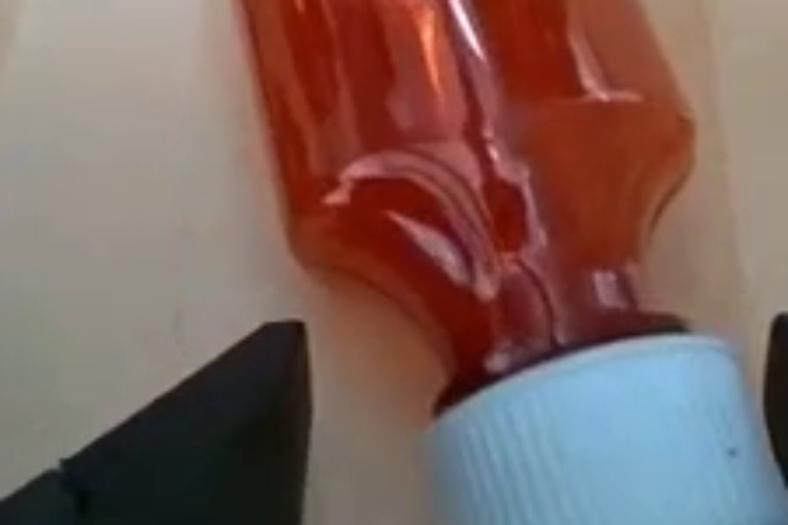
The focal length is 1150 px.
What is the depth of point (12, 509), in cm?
7.0
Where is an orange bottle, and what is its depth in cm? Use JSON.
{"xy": [481, 131], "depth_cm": 10.5}
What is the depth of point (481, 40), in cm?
10.8
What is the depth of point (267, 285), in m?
0.129
